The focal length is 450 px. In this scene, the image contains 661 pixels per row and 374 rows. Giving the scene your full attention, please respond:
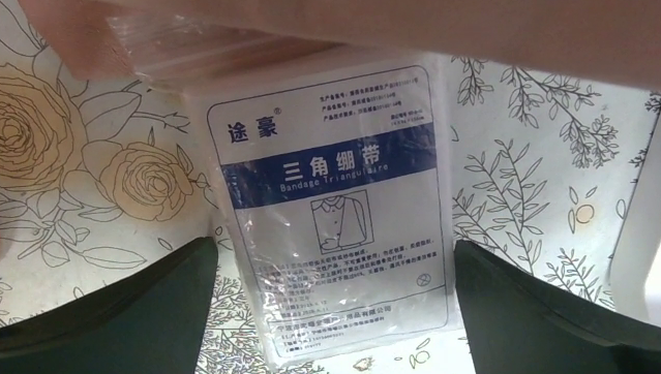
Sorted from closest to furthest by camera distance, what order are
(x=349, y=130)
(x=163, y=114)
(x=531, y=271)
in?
(x=349, y=130) < (x=163, y=114) < (x=531, y=271)

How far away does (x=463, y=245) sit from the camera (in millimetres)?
139

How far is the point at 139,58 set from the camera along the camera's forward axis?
11.6cm

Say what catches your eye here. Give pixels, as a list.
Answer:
- clear triangular-bandage packet (336,179)

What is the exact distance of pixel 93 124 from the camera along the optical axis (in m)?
0.14

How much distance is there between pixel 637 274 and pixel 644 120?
5.4 cm

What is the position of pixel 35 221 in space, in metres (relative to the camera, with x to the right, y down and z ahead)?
(-0.096, 0.011, 0.146)

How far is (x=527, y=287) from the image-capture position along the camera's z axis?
0.10 m

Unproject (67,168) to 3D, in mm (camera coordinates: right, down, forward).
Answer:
(-82, -6, 141)

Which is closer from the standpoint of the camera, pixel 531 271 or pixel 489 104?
pixel 489 104

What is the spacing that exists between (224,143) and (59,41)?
5.6 centimetres

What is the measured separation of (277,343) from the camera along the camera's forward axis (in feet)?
0.47

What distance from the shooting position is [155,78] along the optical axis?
0.12 metres

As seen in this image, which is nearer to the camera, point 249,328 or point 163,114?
point 163,114

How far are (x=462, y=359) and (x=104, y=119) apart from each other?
0.16 metres

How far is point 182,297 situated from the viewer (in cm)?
11.7

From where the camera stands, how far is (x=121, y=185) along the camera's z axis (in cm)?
14.4

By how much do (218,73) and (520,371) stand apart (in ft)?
0.33
